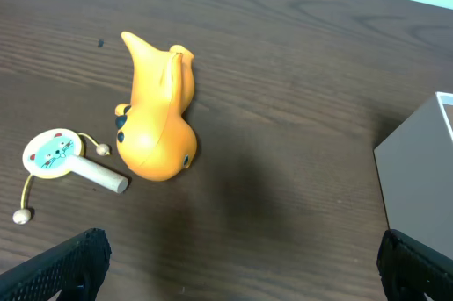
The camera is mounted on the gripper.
Question: A person stands in front of the camera, facing it. Which of their hands, right or left, is farther from the orange duck-shaped toy?
Answer: left

Question: If the orange duck-shaped toy were moved farther out on its current side of the gripper, which way would it go in the image, right or left?
Answer: left

